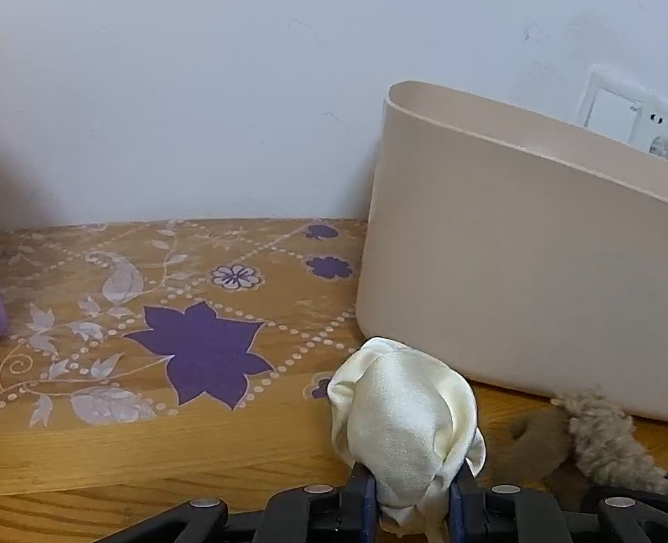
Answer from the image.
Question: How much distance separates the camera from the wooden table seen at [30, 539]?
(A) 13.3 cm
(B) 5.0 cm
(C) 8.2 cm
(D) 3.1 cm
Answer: A

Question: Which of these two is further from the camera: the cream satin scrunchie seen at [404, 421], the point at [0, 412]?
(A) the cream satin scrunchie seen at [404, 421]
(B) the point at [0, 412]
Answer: B

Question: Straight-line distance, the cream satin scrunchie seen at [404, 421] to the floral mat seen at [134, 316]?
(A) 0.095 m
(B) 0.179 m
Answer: B

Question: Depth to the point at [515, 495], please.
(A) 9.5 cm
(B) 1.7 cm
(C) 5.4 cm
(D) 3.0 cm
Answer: A

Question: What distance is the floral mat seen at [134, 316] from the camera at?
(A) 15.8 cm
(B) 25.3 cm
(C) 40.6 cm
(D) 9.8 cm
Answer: B

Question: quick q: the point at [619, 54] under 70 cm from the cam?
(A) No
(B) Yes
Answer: B

